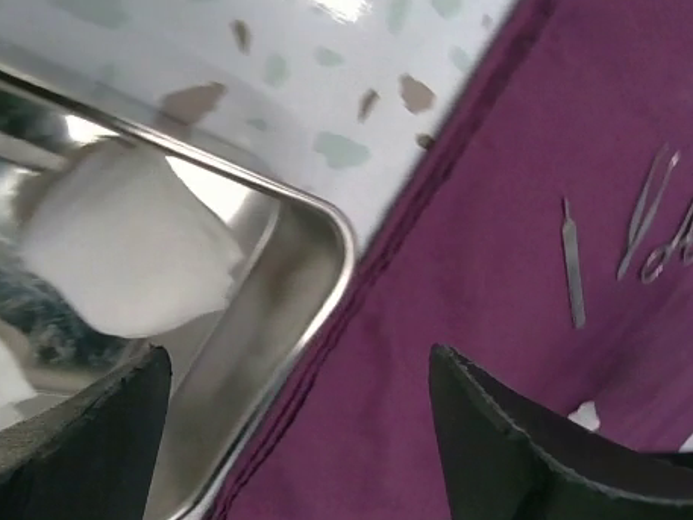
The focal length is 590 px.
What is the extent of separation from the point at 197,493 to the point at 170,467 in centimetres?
1.6

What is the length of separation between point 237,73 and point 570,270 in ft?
0.80

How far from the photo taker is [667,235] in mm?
393

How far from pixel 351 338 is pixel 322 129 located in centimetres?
11.1

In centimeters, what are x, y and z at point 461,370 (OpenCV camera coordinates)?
(2.4, 2.3, 12.3)

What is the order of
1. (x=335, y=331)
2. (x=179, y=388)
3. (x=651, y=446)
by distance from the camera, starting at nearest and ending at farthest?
(x=179, y=388)
(x=335, y=331)
(x=651, y=446)

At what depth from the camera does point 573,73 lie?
10.27 inches

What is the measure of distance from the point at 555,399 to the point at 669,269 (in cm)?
12.5

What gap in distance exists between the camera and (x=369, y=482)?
377mm

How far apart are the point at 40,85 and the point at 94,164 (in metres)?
0.03

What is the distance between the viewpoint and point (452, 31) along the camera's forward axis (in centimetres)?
22.2

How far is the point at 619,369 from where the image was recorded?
0.48m

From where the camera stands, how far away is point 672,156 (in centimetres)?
34.1

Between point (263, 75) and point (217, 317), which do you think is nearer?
point (263, 75)

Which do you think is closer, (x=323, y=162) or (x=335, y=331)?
(x=323, y=162)

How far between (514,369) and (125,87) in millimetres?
304

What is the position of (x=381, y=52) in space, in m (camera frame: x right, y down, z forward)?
(0.013, -0.075, 0.213)

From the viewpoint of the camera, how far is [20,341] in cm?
20.2

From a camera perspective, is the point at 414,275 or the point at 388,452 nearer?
the point at 414,275

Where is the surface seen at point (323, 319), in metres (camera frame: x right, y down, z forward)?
(-0.008, 0.021, 0.209)

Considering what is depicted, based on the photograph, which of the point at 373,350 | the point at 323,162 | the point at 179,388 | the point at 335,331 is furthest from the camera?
the point at 373,350

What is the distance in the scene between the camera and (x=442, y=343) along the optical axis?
1.079 ft

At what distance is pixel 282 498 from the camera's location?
13.15 inches
